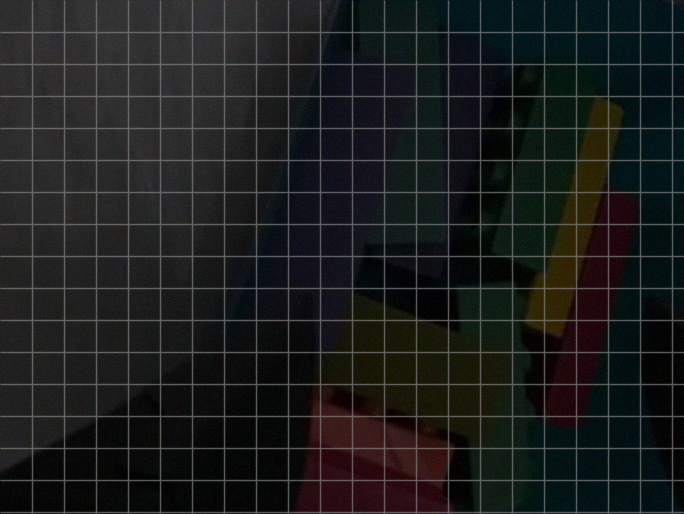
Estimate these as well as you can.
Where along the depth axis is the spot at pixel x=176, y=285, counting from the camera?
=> 0.228 metres
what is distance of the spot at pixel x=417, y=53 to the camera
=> 0.212 metres
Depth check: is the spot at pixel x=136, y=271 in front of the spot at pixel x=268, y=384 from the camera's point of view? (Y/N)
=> N
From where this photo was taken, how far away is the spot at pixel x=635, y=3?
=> 0.197 metres
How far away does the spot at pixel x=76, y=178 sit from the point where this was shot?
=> 0.221 metres
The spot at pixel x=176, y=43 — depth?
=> 0.229 metres
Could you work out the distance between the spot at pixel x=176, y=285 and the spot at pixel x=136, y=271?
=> 0.012 metres
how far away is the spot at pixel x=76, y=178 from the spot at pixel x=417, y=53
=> 0.102 metres
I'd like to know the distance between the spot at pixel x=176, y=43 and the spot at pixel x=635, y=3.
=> 0.131 metres
